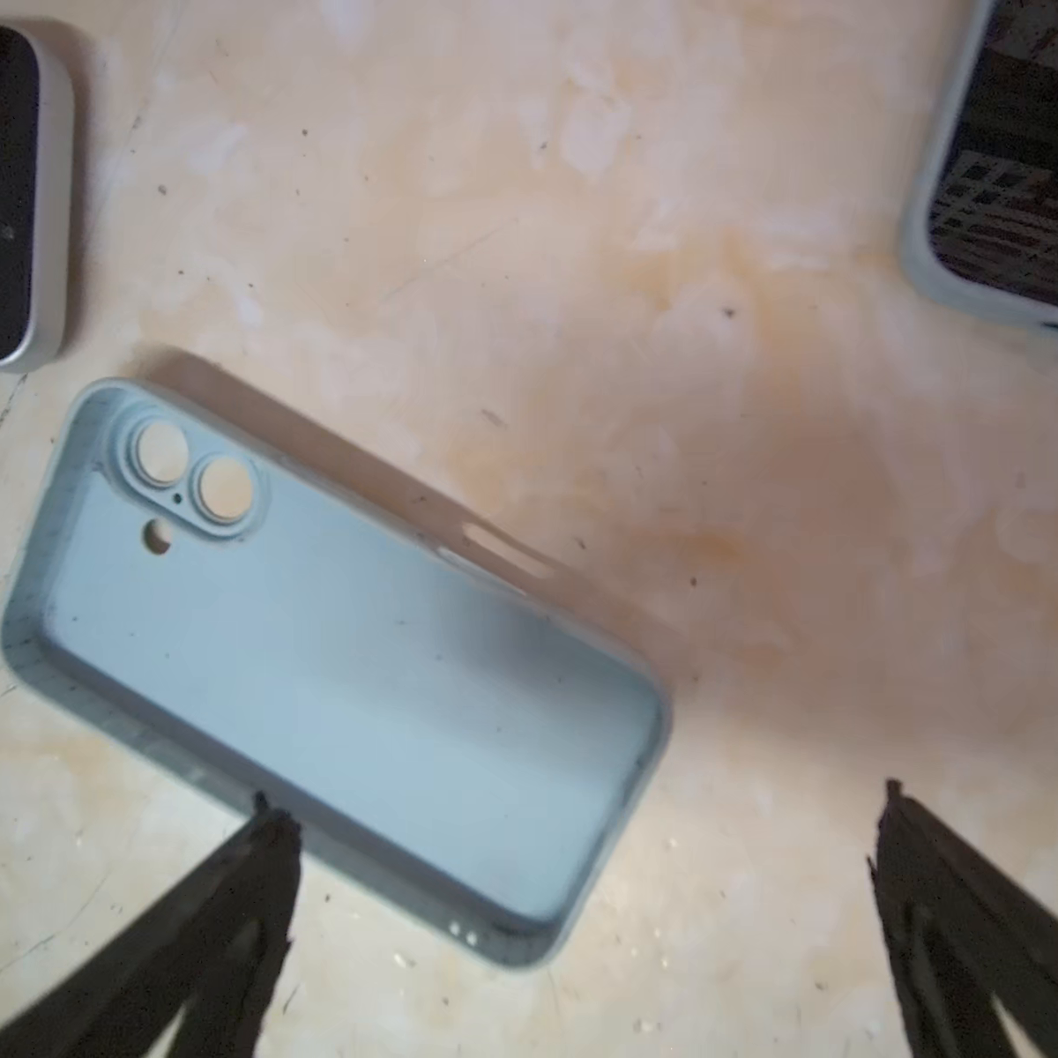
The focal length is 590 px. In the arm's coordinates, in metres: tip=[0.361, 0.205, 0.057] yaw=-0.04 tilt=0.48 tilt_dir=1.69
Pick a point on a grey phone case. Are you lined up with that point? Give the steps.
Grey phone case: at (307, 659)
Where the gripper would land: (595, 749)
Error right in the picture ≈ -0.069 m
Error up in the picture ≈ 0.018 m
Picture right, in the arm's axes = (cos(yaw), sin(yaw)) = (cos(-0.04), sin(-0.04)) = (0.999, -0.040)
Picture up, in the arm's axes = (-sin(yaw), cos(yaw)) = (0.040, 0.999)
Move = error right · picture right + error up · picture up = -0.069 · (0.999, -0.040) + 0.018 · (0.040, 0.999) = (-0.068, 0.021) m
New position = tip + move = (0.361, 0.205) + (-0.068, 0.021) = (0.293, 0.226) m
Distance to move = √((-0.068)² + 0.021²) = 0.071 m
Lined up (within 0.02 m)? 0.071 ≥ 0.02, so no
